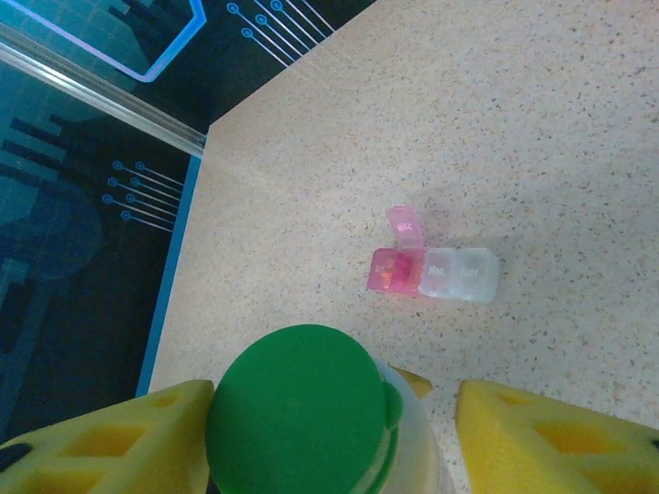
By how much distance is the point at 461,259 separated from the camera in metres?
0.314

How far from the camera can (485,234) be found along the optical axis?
331mm

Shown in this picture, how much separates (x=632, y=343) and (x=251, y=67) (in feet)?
2.203

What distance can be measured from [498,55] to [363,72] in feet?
0.628

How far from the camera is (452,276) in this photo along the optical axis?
0.315 m

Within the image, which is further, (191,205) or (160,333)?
(191,205)

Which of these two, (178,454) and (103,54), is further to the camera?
(103,54)

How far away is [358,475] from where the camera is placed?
6.9 centimetres

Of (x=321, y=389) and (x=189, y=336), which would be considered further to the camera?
(x=189, y=336)

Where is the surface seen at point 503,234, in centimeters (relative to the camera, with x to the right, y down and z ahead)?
(13.7, -1.4, 32.1)

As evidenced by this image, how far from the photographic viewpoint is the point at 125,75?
29.38 inches

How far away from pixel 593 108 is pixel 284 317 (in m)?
0.362

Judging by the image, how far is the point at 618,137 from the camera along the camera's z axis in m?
0.282

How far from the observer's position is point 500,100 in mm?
361

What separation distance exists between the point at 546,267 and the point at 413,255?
0.339ft

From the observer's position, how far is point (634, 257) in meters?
0.253

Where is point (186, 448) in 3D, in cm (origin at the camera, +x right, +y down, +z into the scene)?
(-2.7, 3.7, 7.5)

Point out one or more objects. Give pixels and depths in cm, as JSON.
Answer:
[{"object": "containers", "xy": [435, 273], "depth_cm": 32.6}, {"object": "green cap", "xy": [299, 412], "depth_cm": 7.8}]
